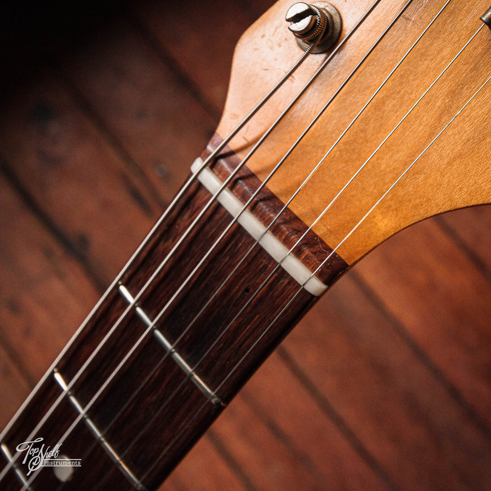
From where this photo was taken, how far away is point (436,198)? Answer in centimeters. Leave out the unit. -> 13.8
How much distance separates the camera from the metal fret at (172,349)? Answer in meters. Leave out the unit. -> 0.154
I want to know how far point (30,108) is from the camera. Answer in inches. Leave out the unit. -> 8.8
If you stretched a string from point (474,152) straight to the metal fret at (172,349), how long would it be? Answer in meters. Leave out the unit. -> 0.092
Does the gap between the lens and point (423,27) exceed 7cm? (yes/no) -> Yes.
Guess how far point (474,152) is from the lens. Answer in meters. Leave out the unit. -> 0.135
